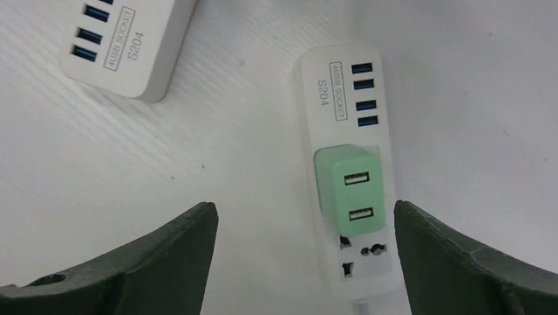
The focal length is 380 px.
Along the viewing direction, how far away is the spot at pixel <306, 287>? I need it in inches. -> about 10.5 in
Let me check the distance from the spot at pixel <220, 137> to the spot at pixel <278, 56>. I need it in inches. -> about 2.5 in
closer to camera: the spot at pixel <149, 312> or the spot at pixel <311, 261>? -> the spot at pixel <149, 312>
Of the spot at pixel <118, 311> and the spot at pixel <220, 137>, which one is farther from the camera? -> the spot at pixel <220, 137>
Give me the depth of the spot at pixel <444, 244>. I need it in inches. -> about 3.7 in
